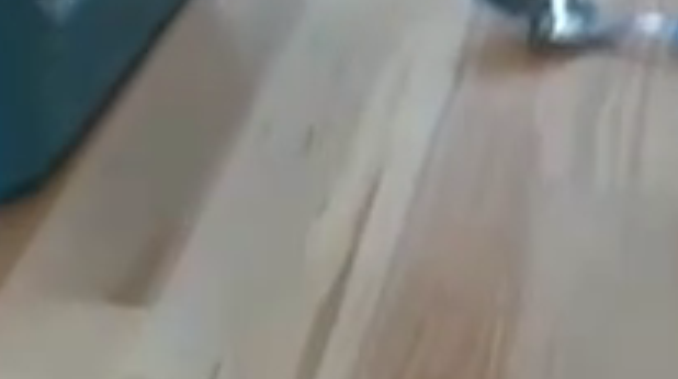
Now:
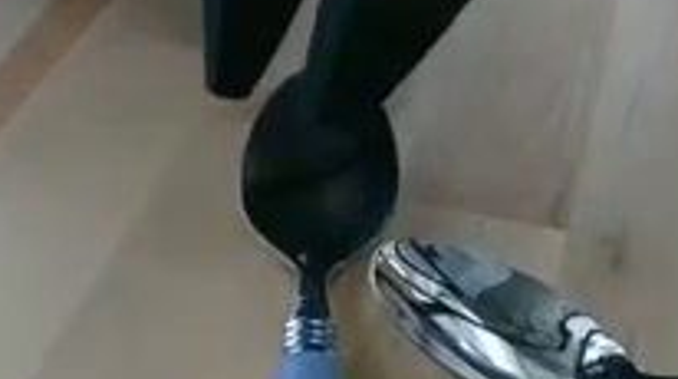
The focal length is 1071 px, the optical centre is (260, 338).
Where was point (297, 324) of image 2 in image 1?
out of view
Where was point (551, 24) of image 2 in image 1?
[467, 255]
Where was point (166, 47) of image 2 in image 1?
[82, 309]
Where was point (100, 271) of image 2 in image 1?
out of view
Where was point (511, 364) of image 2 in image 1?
out of view
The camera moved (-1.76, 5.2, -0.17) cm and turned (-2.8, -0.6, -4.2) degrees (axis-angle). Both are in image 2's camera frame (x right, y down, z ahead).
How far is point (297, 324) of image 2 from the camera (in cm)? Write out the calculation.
In image 1: out of view, so can't triangulate
Depth by eye: about 20.5 cm
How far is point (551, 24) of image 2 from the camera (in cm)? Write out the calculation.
In image 1: (467, 255)
Lens distortion: small
Without the rotation = (467, 255) rotated by (2.8, 0.6, 4.2) degrees = (487, 218)
Disparity in y = 218 - 24 = 194 px
Pixels from centre = 218 - 338 = -120 px
Depth = (focal length * move down - pixels from centre * move ahead) / disparity = (1071 * 5.2 - (-120) * (-0.17)) / 194 = (5569.2 - 20.4) / 194 = 5548.8 / 194 = 28.6 cm
